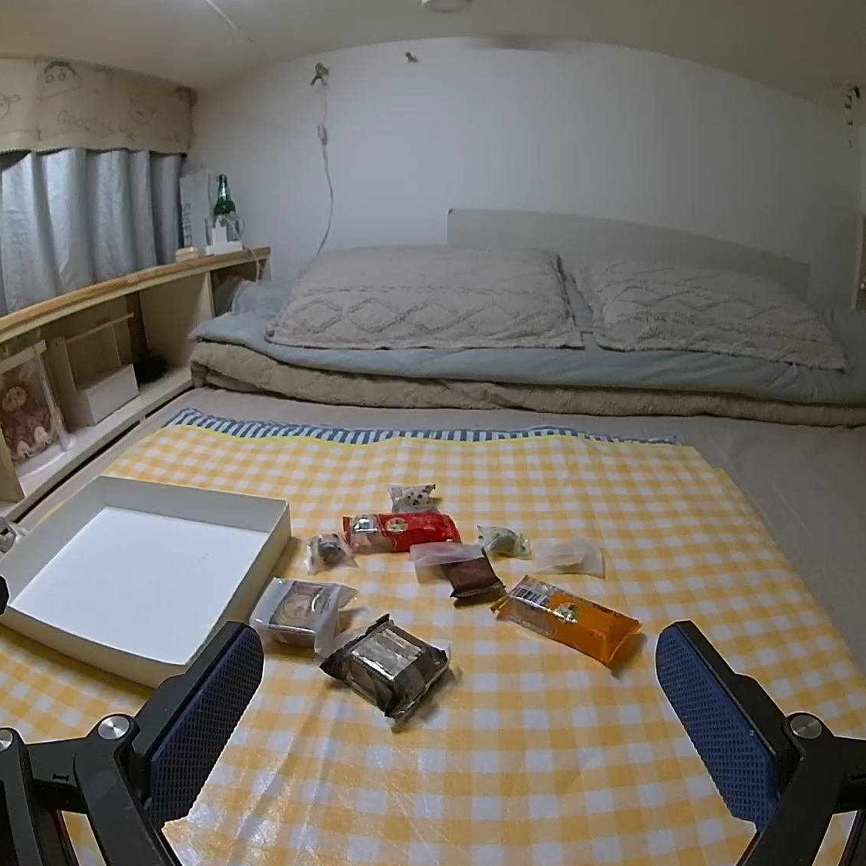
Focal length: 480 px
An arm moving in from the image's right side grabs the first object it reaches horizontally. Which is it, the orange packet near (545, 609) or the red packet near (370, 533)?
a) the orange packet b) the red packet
a
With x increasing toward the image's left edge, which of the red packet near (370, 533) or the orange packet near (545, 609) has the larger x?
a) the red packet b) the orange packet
a
